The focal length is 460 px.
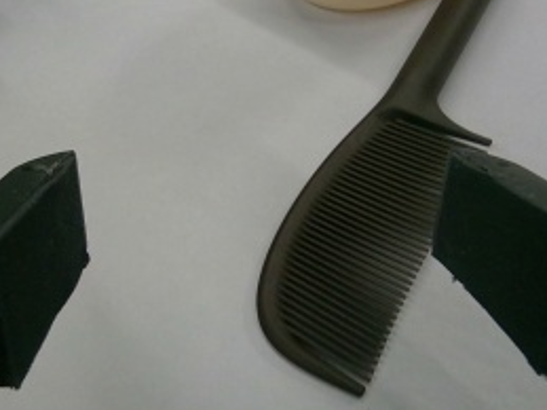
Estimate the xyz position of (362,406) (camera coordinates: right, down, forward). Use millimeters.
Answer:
(27, 62, 148)

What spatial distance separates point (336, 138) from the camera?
201 millimetres

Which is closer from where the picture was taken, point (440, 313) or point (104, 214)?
point (440, 313)

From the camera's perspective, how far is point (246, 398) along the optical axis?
156 millimetres

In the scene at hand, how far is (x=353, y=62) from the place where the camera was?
22.2cm

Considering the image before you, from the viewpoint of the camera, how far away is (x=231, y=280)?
0.179m

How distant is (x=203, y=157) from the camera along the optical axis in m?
0.212

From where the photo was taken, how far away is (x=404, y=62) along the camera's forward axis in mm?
204

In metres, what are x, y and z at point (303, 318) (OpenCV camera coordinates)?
(0.010, 0.039, 0.161)

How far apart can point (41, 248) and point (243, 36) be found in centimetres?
20.0

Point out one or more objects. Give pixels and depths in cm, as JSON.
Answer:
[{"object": "comb", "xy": [355, 250], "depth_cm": 17.0}]

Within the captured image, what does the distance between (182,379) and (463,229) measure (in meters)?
0.113

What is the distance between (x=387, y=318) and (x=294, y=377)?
0.037 meters

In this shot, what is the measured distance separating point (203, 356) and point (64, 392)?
0.057 m

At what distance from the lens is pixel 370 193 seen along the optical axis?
0.178 meters

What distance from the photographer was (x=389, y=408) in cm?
14.6

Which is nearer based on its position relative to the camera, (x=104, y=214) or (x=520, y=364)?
(x=520, y=364)
